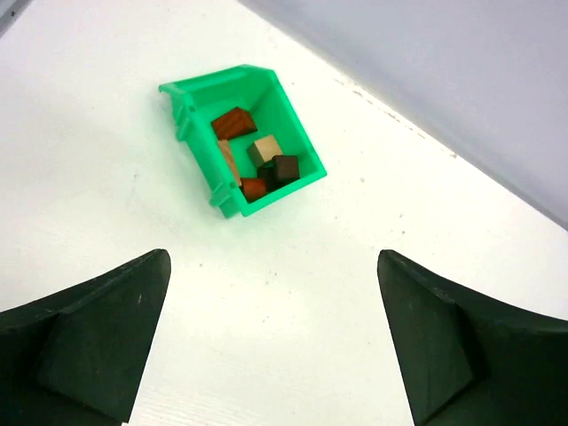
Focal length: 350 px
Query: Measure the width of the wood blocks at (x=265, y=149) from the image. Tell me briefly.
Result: Best guess: 40 mm.
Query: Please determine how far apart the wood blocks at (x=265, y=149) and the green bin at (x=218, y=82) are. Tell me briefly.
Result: About 98 mm, straight-line.
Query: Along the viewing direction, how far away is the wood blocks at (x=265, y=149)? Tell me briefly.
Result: Roughly 445 mm.
